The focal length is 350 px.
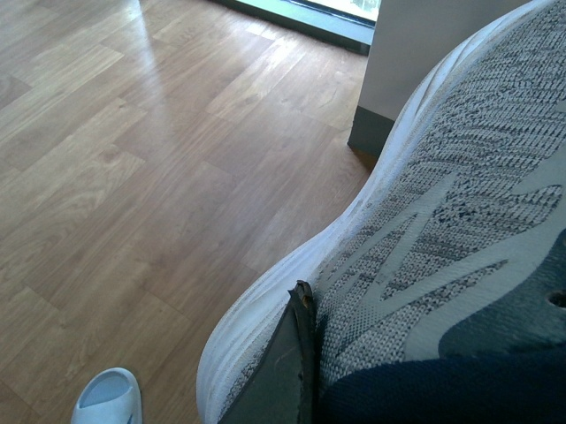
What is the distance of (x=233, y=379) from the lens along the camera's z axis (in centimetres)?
9.5

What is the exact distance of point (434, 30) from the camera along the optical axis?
0.14m

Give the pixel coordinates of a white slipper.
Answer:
[109, 398]

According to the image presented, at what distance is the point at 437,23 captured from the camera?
0.428ft
